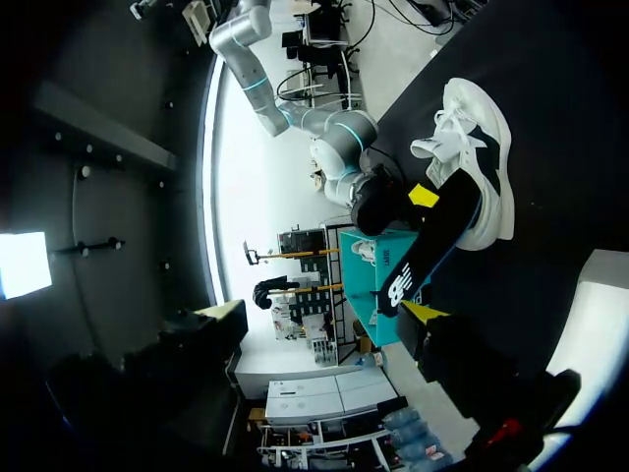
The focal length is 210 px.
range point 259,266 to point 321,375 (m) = 2.10
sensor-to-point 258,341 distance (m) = 3.46
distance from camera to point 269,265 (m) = 3.30
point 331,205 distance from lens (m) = 3.27
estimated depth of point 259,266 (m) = 3.30
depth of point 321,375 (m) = 2.81
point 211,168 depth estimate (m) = 3.10
